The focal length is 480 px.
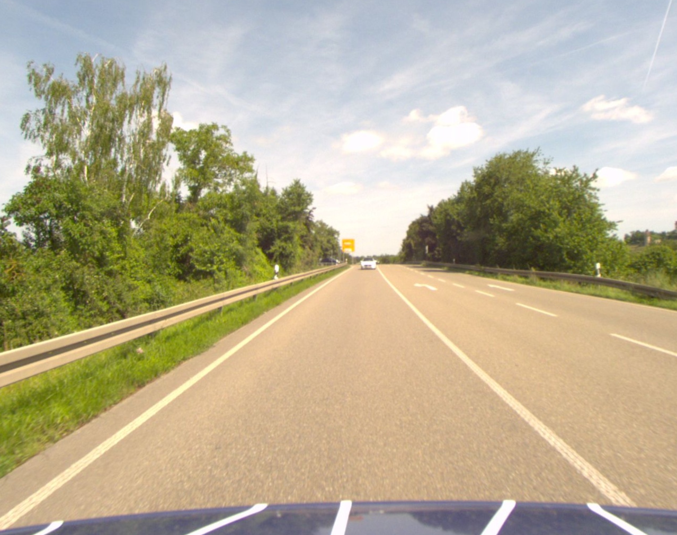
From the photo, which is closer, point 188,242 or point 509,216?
point 188,242

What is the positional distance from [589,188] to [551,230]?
598cm

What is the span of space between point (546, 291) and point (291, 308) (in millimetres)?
12487

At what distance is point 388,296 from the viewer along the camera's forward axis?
19.0 metres

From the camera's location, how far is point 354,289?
24.3 metres

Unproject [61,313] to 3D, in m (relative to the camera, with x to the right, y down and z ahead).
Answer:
(-6.21, 1.04, 10.95)

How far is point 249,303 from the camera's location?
15.5m

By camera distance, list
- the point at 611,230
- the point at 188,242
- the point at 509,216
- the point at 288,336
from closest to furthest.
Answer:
the point at 288,336 < the point at 188,242 < the point at 611,230 < the point at 509,216

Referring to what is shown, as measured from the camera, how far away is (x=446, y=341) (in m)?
9.19

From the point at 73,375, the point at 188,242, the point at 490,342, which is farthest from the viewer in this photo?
the point at 188,242

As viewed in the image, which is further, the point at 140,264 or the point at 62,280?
the point at 140,264

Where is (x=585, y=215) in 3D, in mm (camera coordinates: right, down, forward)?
(16791, -3533, 32477)

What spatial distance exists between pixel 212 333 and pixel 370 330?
3.36m

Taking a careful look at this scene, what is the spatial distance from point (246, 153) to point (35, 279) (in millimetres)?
26048

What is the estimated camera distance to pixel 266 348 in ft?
30.1

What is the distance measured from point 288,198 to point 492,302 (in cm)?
2961

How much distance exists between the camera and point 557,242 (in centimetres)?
3042

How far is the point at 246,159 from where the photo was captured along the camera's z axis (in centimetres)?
3326

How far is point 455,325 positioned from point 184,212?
23.6 metres

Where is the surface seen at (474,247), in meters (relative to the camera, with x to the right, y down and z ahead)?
(15.94, -2.40, 55.93)

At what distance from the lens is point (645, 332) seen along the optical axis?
9.93 meters

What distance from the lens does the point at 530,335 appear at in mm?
9565
